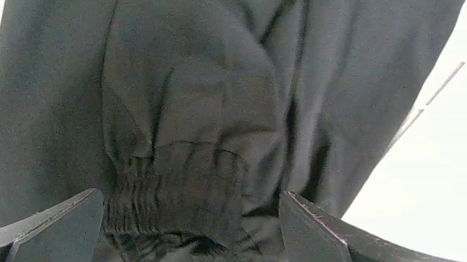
Operator: does the gripper need to shift right to line up with the gathered elastic cuff at (175, 208)
(yes/no)
Robot: No
